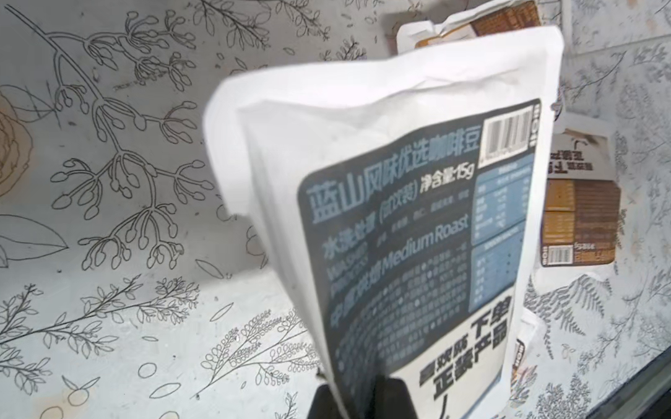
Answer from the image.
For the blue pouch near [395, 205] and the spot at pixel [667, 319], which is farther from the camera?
It's the spot at pixel [667, 319].
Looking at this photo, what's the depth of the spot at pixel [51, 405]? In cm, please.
Close to 16.3 centimetres.
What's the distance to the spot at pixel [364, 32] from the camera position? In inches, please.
8.4 inches, roughly.
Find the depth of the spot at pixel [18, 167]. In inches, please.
About 5.9 inches from the camera.
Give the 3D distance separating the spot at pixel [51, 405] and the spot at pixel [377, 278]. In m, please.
I'd say 0.142 metres.
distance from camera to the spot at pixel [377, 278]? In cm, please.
Roughly 9.0 centimetres from the viewpoint.
